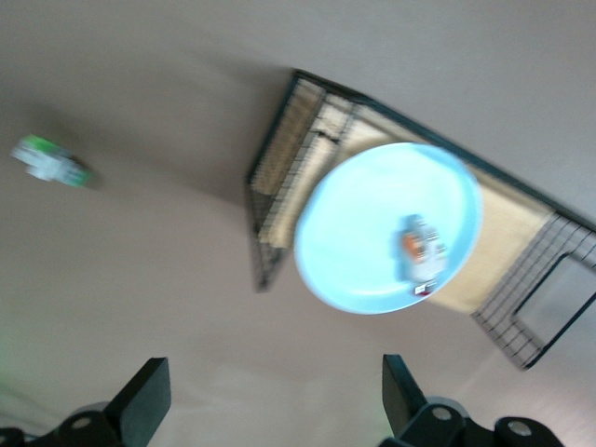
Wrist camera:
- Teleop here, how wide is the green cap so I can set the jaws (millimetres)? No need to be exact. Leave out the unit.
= 44
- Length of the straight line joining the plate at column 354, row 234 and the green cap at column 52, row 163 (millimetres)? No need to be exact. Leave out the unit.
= 345
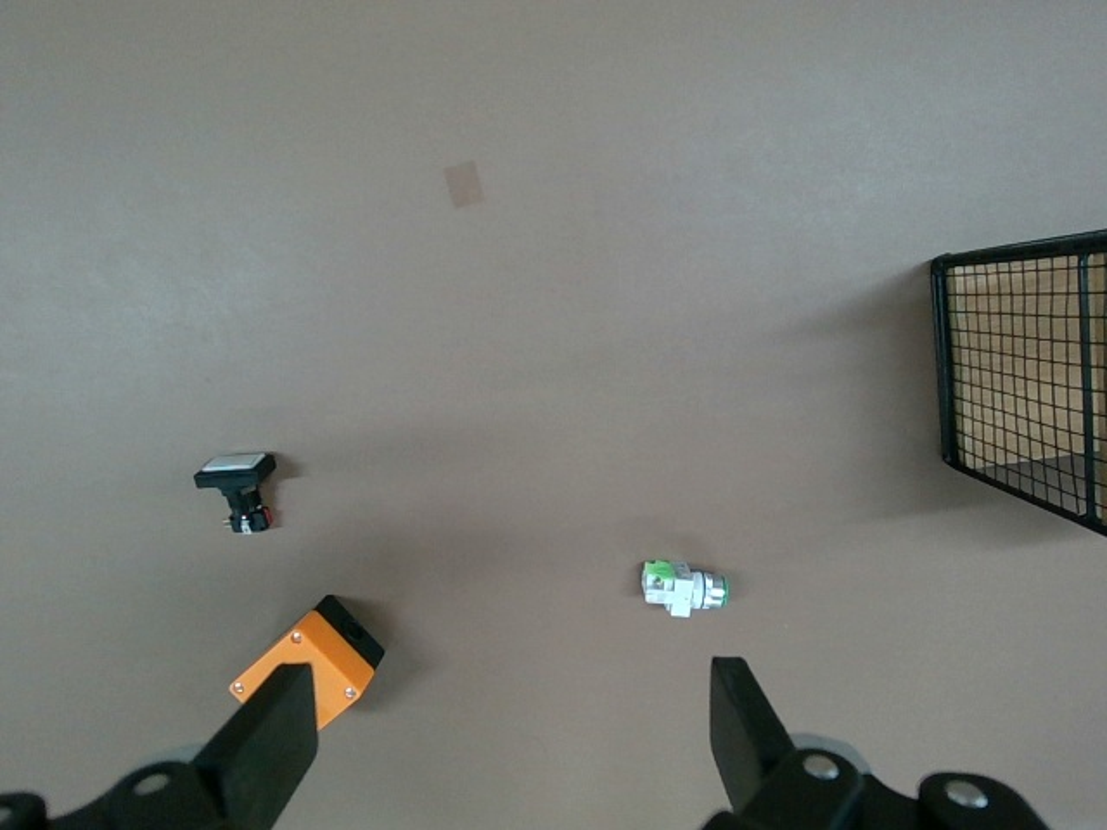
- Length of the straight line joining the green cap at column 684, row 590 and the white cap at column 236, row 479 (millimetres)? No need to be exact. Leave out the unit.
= 348
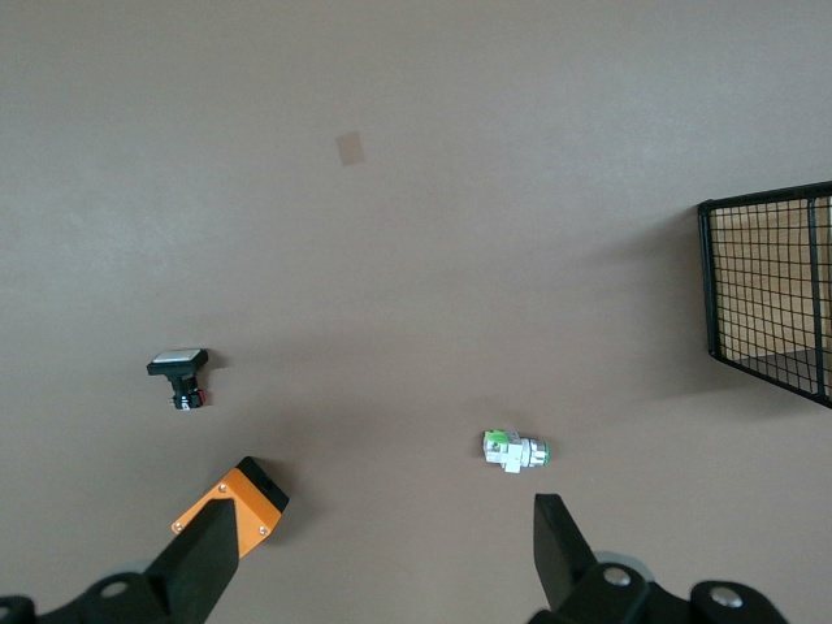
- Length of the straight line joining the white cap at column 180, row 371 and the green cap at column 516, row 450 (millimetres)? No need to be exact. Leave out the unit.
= 348
